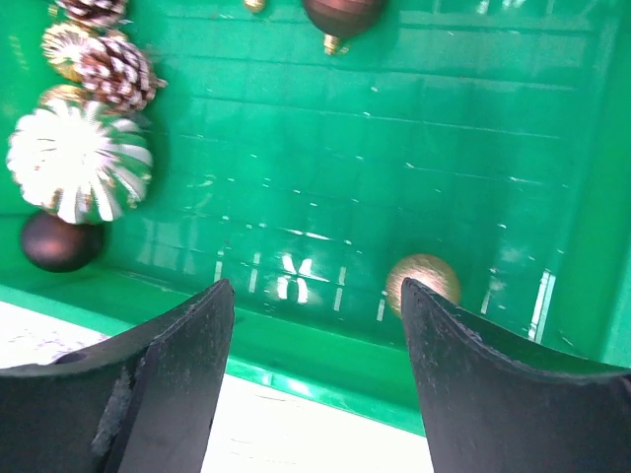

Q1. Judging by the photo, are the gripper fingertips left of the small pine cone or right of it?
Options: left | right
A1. right

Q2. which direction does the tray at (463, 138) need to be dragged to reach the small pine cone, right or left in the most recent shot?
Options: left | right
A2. left

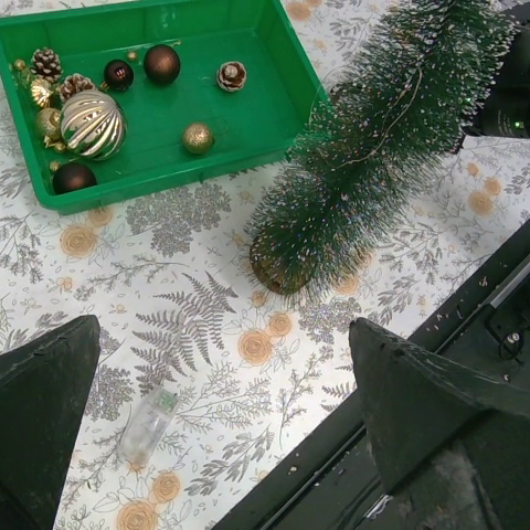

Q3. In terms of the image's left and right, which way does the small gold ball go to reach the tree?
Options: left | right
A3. right

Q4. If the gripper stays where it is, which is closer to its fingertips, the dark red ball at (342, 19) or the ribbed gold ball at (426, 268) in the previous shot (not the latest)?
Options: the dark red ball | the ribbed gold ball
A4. the ribbed gold ball

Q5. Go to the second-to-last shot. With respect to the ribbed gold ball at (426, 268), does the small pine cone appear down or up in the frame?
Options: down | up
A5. up

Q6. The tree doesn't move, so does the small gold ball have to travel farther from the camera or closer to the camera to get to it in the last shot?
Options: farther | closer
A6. closer

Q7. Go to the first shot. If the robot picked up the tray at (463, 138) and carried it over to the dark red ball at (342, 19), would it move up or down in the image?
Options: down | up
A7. up

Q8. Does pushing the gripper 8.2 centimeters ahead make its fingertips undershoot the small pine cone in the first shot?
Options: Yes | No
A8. Yes

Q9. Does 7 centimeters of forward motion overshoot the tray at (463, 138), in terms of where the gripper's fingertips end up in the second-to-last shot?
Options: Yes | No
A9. No

